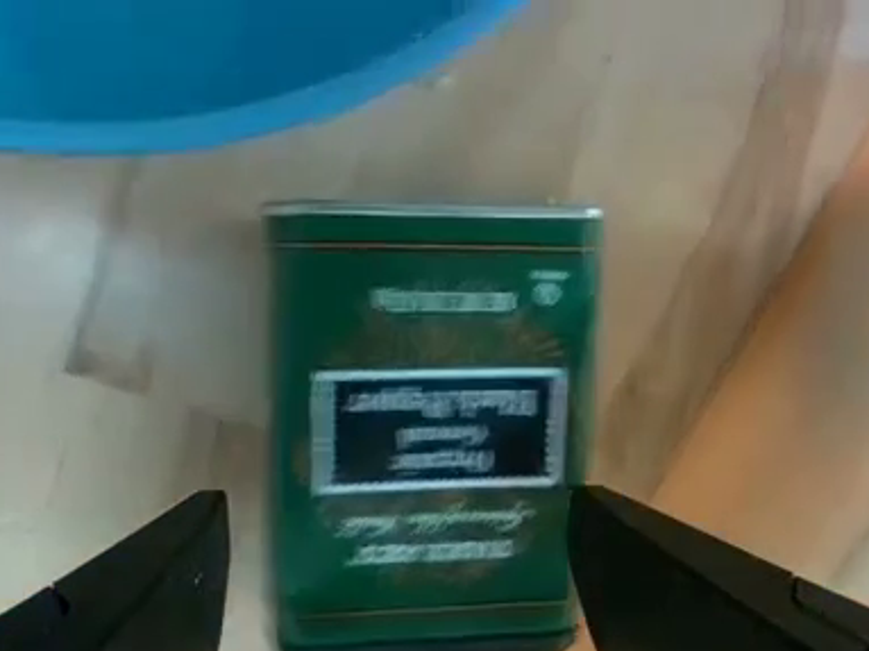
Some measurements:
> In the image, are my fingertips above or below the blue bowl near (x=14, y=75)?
below
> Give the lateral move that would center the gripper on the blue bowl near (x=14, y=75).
63 millimeters to the left
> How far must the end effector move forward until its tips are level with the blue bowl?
31 millimeters
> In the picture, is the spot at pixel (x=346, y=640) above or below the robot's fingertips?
below
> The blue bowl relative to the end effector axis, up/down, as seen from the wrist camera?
63 millimeters up
